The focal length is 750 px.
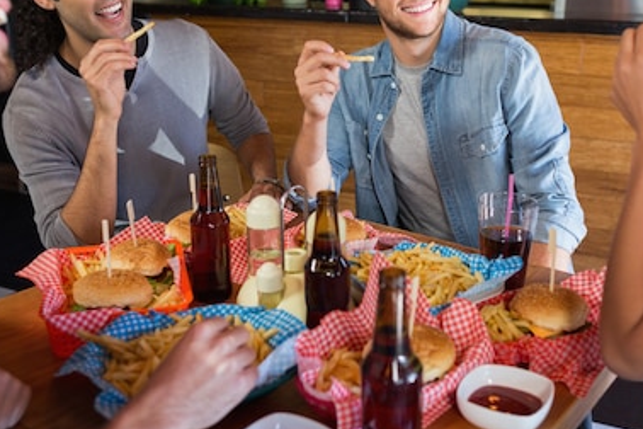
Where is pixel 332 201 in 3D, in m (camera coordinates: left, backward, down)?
(-0.02, -1.31, -0.02)

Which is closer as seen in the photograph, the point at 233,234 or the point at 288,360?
the point at 288,360

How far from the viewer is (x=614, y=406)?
2578 mm

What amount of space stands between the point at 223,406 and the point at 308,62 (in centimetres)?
104

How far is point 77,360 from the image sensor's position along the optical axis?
1.17 m

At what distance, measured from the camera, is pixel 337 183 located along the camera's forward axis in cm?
223

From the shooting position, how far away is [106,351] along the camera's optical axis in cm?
119

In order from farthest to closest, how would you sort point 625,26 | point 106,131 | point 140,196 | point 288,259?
point 625,26
point 140,196
point 106,131
point 288,259

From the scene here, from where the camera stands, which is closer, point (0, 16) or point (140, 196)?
point (0, 16)

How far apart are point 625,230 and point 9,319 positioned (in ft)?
3.69

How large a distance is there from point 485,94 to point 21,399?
1427mm

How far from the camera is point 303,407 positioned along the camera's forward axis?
45.7 inches

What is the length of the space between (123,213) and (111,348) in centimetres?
102

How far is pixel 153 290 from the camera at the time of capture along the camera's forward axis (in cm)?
147

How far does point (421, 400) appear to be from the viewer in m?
0.98

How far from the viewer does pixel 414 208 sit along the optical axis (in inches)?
89.4

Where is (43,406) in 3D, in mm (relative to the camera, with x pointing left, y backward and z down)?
(428, -1189, 294)

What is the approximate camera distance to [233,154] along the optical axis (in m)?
2.45

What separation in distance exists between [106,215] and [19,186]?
12.3 ft

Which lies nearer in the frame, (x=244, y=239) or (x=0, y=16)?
(x=0, y=16)

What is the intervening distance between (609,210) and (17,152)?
268 cm

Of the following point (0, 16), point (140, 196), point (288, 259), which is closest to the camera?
point (0, 16)

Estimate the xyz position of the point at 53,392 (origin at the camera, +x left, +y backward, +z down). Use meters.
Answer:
(0.43, -1.22, 0.28)
